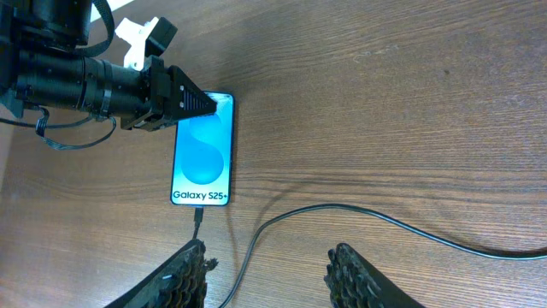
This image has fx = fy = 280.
Question: Need the left-right offset of the phone wrt the fingertips. (Unit: inches) Round it. Number only. Positive means left.
Answer: 4

Question: How much distance separates the camera from the phone? (Unit: inches) Round it. Number only.
Answer: 15

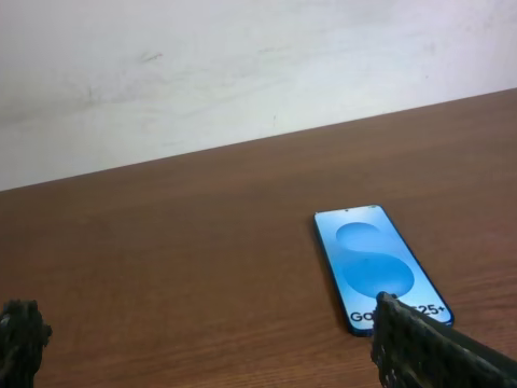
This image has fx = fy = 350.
Question: Need the left-right offset of the phone wrt the fingertips. (Unit: inches) Round it. Number only. Use signs: + is left.
Answer: -6

Question: How much distance separates the camera from the phone? (Unit: inches) Round it. Number only.
Answer: 12

